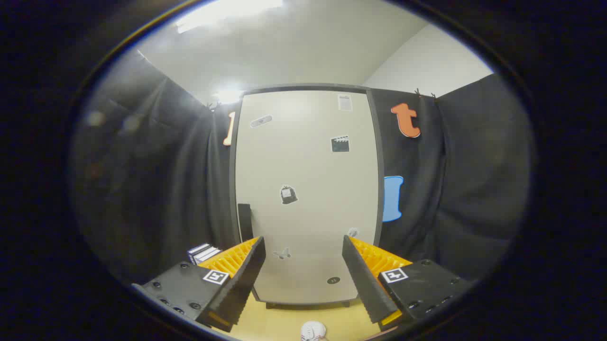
(1) what is distance of the tall pale shoe cabinet seen at (x=306, y=189) to the camera
Give it in m. Use a full sentence.
Solution: In this image, the depth of the tall pale shoe cabinet seen at (x=306, y=189) is roughly 0.345 metres.
(2) Out of the spot at (x=180, y=181) and the dark vertical handle seen at (x=244, y=221), which one is the farther away? Use a full sentence.
Solution: Between the dark vertical handle seen at (x=244, y=221) and the spot at (x=180, y=181), the one that lies farther from the camera is the spot at (x=180, y=181).
(3) distance camera the spot at (x=404, y=210)
Give it in m. Use a full sentence.
Solution: The camera sees the spot at (x=404, y=210) at a depth of 0.802 metres.
(4) The dark vertical handle seen at (x=244, y=221) and the tall pale shoe cabinet seen at (x=306, y=189): distance, in m? Use a full sentence.
Solution: A straight line from the dark vertical handle seen at (x=244, y=221) to the tall pale shoe cabinet seen at (x=306, y=189) would be 0.167 metres long.
(5) how far between the spot at (x=341, y=152) and the spot at (x=332, y=265)
Give it in m. Use a full sentence.
Solution: The distance of the spot at (x=341, y=152) from the spot at (x=332, y=265) is about 0.328 metres.
(6) I'd like the distance from the camera to the spot at (x=332, y=265). Give it in m. Use a full sentence.
Solution: From where the picture was taken, the spot at (x=332, y=265) is about 0.333 metres away.
